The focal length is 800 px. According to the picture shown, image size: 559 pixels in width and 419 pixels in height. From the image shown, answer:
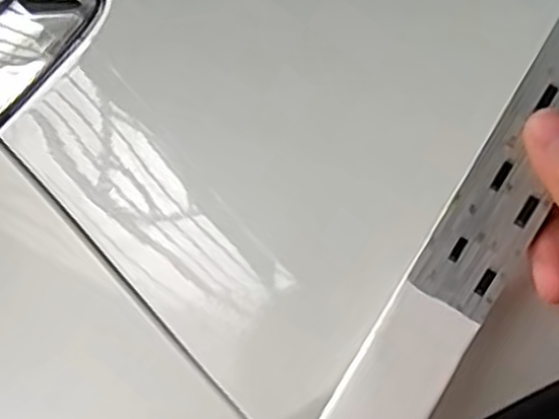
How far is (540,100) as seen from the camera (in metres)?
0.288

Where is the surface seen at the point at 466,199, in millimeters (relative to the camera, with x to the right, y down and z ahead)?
(66, -4, 290)

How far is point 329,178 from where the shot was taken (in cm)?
56.9

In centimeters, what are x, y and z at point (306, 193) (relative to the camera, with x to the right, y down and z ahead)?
(1.9, -1.1, 56.7)

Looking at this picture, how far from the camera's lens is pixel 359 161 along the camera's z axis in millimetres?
574

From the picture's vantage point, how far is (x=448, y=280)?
292mm

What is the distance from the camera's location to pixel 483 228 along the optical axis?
290mm

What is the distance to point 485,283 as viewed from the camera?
0.292 meters

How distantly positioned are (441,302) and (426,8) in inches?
12.25

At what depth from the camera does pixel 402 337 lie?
0.960 ft

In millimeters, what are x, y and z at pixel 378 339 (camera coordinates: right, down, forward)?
(35, 47, 294)

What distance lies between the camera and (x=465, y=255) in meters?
0.291

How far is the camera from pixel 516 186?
11.41 inches
